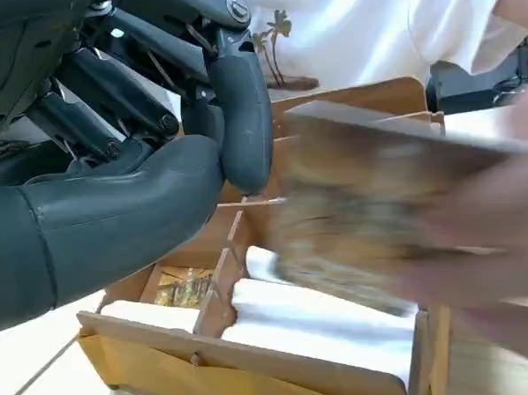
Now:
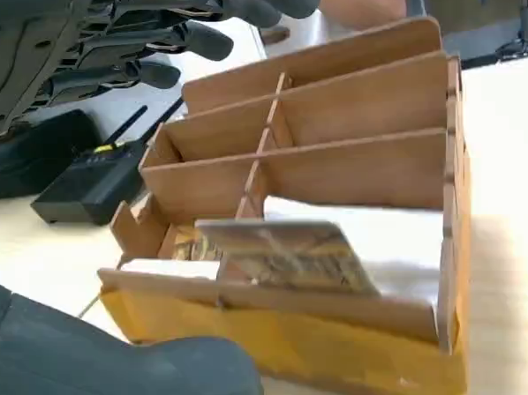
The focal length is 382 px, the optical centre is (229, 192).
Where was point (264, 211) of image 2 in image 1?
[246, 259]
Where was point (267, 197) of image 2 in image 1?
[250, 247]
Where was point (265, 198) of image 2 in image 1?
[247, 248]
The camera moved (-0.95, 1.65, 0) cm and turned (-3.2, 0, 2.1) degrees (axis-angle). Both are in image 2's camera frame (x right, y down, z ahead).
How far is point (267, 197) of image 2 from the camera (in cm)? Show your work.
In image 1: (250, 247)
Lens distortion: small
With the camera's turn undone = (250, 247) rotated by (3.2, 0, -2.1) degrees = (251, 225)
Shift in y = 225 − 197 = 28 px
Pixels from centre = 225 − 192 = 33 px
Depth = (focal length × move down − pixels from centre × move ahead) ÷ shift = (382 × 1.65 − 33 × 0) ÷ 28 = (630.3 − 0) ÷ 28 = 630.3 ÷ 28 = 22.5 cm
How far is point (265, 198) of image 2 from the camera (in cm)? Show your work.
In image 1: (247, 248)
Lens distortion: small
With the camera's turn undone = (247, 248) rotated by (3.2, 0, -2.1) degrees = (249, 226)
Shift in y = 226 − 198 = 28 px
Pixels from centre = 226 − 192 = 34 px
Depth = (focal length × move down − pixels from centre × move ahead) ÷ shift = (382 × 1.65 − 34 × 0) ÷ 28 = (630.3 − 0) ÷ 28 = 630.3 ÷ 28 = 22.5 cm
